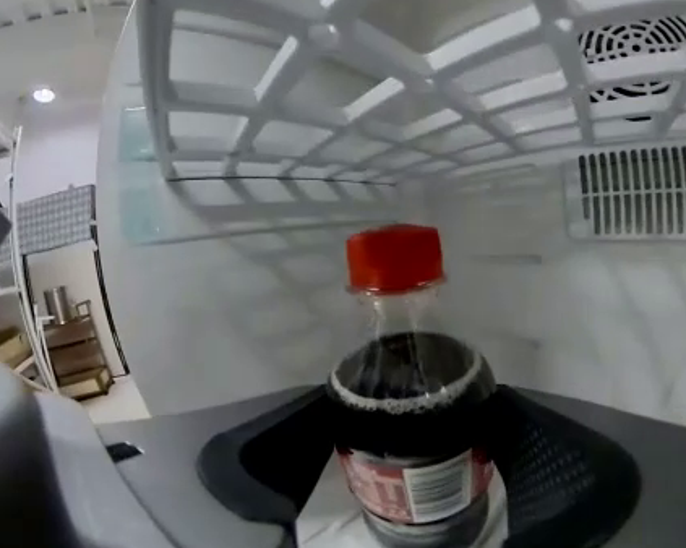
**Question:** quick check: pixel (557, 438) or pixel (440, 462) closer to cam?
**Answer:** Pixel (557, 438).

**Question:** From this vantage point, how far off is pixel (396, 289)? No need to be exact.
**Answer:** 7cm.

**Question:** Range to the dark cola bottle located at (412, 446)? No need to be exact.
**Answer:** 7cm.

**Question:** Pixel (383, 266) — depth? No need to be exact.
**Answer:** 7cm.

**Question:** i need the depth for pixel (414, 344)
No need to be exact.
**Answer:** 7cm.

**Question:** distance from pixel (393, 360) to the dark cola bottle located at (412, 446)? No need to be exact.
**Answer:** 3cm.

